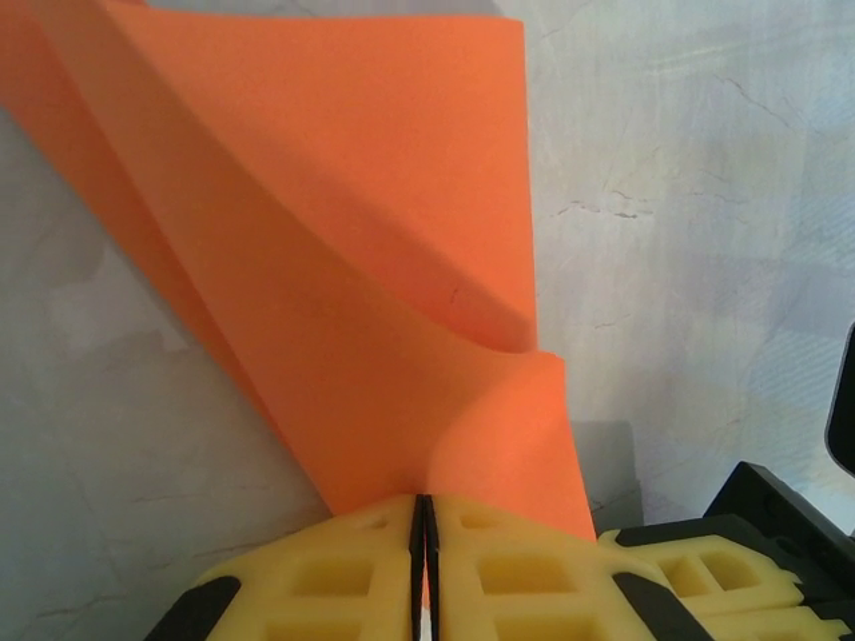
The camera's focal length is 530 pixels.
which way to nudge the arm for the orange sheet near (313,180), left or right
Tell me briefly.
The orange sheet near (313,180) is positioned to the gripper's left.

